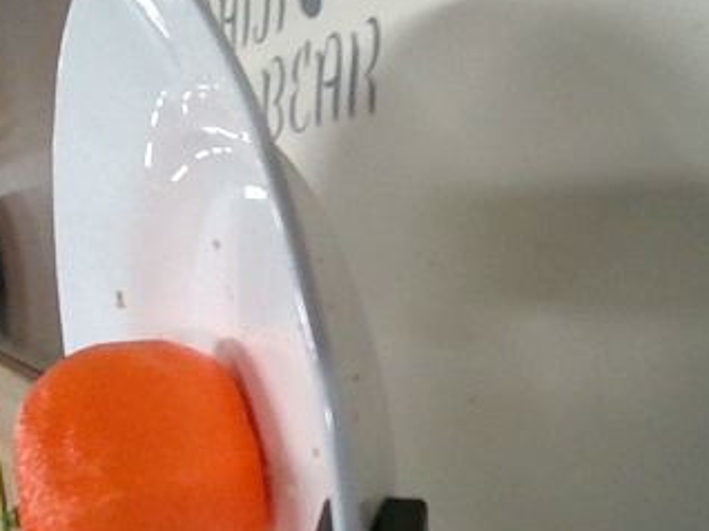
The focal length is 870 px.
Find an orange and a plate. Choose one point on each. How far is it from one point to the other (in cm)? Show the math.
Orange: at (141, 478), depth ≈ 20.3 cm
Plate: at (195, 239), depth ≈ 24.0 cm
Offset across the image ≈ 5.6 cm
Depth offset = 24.0 - 20.3 = 3.7 cm
Straight-line distance = sqrt(offset across the image^2 + depth offset^2) = sqrt(5.6^2 + 3.7^2) = 6.7 cm
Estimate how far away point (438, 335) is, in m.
0.260
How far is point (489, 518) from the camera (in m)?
0.251
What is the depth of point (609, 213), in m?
0.203
